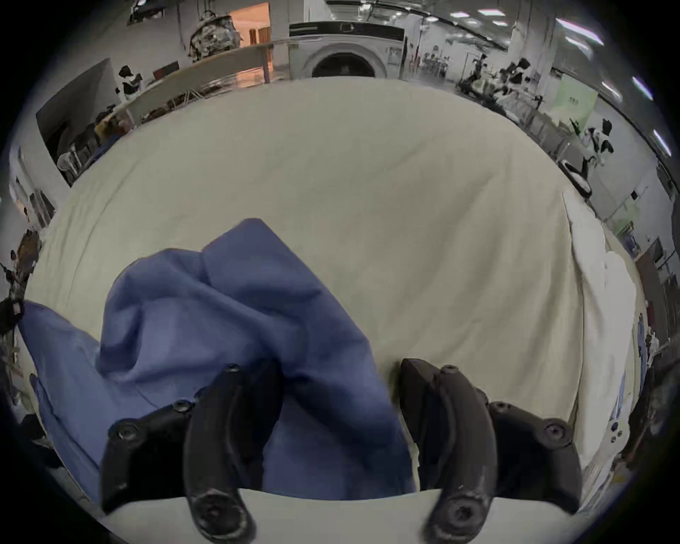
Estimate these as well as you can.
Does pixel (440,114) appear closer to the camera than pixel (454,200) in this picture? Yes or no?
no
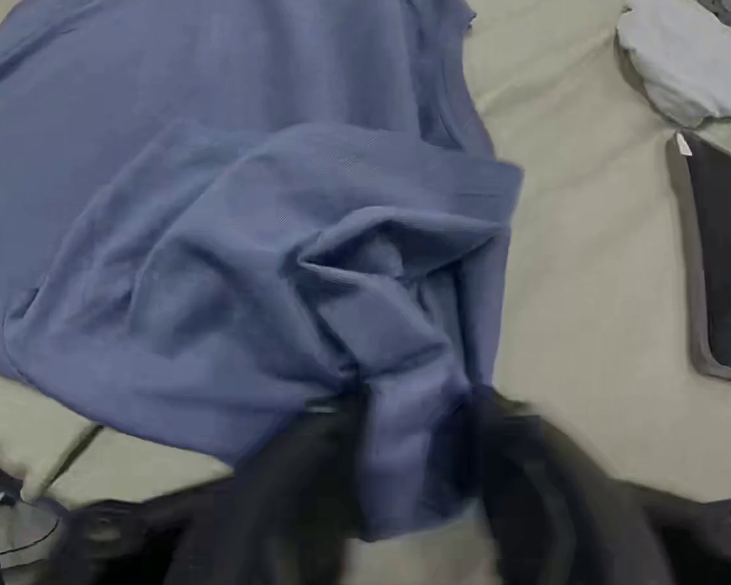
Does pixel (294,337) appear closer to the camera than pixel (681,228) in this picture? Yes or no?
yes
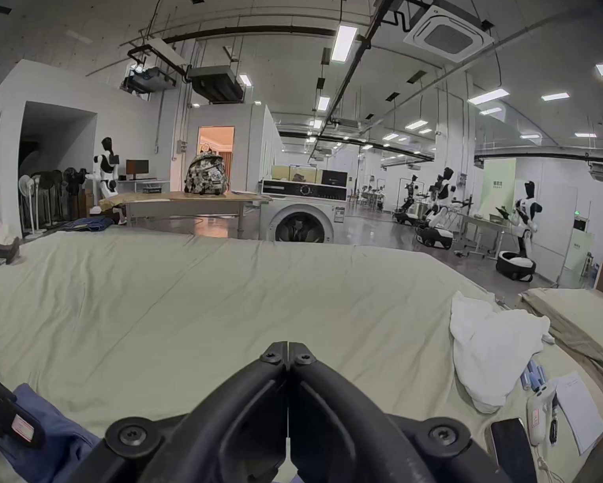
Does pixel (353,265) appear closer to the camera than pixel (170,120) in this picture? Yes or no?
yes
